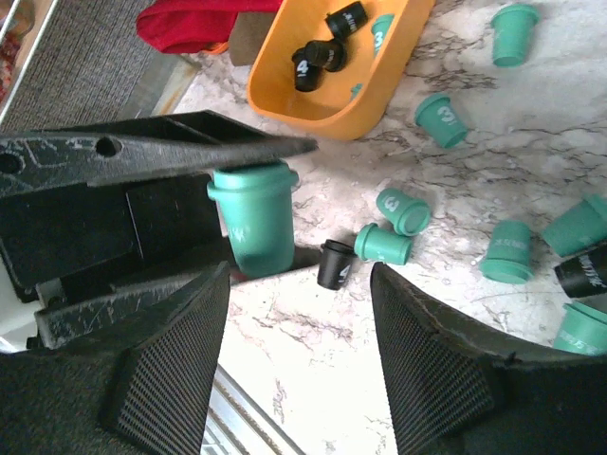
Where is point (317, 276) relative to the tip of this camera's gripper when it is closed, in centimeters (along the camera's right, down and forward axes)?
(1.7, 2.8, 21.5)

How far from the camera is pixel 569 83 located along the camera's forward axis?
300 millimetres

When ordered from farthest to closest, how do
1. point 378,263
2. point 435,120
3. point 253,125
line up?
point 253,125 → point 435,120 → point 378,263

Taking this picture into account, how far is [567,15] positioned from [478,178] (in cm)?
15.8

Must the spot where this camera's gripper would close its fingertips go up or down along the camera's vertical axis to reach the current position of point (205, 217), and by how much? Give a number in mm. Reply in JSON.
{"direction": "up", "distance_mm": 24}

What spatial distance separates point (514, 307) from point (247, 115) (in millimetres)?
402

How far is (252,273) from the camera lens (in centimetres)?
15.8

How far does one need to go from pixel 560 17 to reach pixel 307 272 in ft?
1.069

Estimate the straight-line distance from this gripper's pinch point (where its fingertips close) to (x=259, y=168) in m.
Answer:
0.044

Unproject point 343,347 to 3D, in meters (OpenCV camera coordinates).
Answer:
(0.036, 0.112, 0.354)

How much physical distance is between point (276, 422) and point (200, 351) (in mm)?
310

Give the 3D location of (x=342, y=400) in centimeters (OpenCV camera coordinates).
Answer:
(3.4, 15.7, 34.1)

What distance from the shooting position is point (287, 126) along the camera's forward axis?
46.7 centimetres

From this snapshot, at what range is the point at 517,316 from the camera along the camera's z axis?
0.922 feet

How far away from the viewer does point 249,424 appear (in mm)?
392

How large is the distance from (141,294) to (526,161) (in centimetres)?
30.2

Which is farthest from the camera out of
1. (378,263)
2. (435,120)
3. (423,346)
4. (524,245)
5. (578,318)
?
(435,120)

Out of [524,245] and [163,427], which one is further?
[524,245]

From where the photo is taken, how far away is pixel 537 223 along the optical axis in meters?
0.289

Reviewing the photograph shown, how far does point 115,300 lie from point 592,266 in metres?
0.283

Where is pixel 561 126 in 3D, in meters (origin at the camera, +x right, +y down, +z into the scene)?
(0.205, -0.083, 0.296)

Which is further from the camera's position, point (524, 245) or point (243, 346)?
point (243, 346)

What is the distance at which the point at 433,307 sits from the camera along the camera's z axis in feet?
0.317

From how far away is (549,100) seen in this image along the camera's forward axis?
12.00 inches

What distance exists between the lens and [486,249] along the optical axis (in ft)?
1.000

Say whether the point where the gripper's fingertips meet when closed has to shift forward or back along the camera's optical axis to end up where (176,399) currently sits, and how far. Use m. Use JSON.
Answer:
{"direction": "back", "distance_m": 0.060}

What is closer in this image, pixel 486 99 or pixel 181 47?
pixel 486 99
